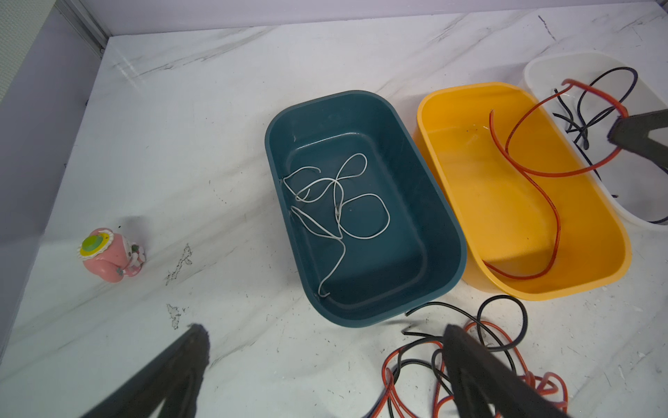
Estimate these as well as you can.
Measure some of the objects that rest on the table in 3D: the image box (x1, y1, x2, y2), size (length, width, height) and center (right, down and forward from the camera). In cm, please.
pink toy: [78, 228, 145, 282]; [4.3, 3.4, 5.8]; [-23.3, 5.0, 25.0] cm

